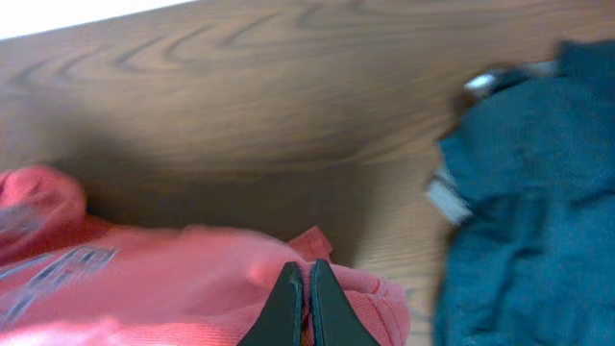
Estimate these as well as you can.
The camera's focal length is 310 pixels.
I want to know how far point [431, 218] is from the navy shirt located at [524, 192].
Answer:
0.114 m
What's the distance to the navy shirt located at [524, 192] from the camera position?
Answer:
0.371 m
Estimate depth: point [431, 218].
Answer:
0.434 m
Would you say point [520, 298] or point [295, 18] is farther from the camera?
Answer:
point [295, 18]
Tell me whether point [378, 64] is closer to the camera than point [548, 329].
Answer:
no
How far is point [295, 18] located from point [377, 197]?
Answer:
0.329 m
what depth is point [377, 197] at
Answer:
0.450 m
